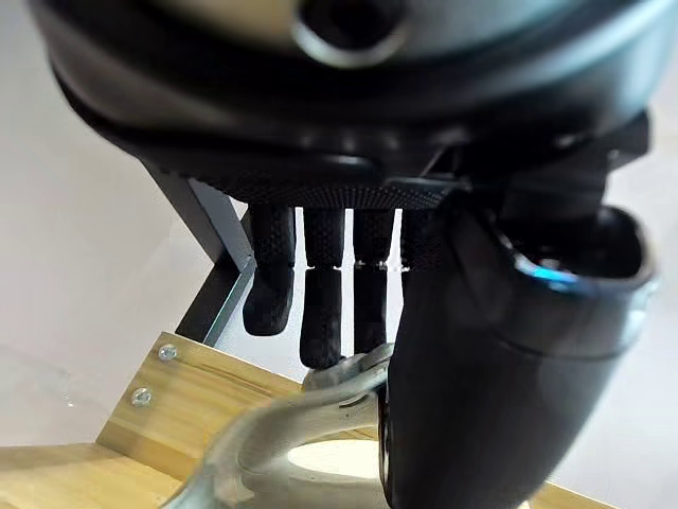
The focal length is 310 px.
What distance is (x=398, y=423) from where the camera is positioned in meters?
0.064

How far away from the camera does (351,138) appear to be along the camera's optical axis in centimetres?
5.1

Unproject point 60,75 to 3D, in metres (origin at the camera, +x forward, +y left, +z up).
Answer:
(0.045, 0.042, 0.029)

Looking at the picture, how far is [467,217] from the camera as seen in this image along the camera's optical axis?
5.1 centimetres

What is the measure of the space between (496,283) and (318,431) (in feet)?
0.267

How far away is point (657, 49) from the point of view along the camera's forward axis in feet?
0.117

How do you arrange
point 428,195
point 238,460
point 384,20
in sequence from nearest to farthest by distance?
point 384,20 < point 428,195 < point 238,460

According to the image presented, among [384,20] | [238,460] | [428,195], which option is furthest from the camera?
[238,460]

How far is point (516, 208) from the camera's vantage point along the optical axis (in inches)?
2.01

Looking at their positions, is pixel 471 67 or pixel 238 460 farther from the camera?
pixel 238 460

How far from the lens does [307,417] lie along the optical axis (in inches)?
3.92

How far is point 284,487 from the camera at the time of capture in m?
0.116

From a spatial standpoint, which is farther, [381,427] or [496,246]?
[381,427]

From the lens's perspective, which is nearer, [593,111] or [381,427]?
[593,111]

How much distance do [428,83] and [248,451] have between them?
0.405ft

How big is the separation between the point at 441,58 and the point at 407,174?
1.9 cm

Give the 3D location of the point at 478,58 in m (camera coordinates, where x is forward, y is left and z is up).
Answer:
(0.040, -0.016, 0.027)

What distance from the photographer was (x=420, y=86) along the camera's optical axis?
1.72 inches

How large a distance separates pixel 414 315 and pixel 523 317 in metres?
0.021

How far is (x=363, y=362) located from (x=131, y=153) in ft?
0.255

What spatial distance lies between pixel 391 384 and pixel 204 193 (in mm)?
141

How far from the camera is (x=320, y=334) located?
11.9cm

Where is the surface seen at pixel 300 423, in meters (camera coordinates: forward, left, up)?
(0.102, 0.017, -0.049)
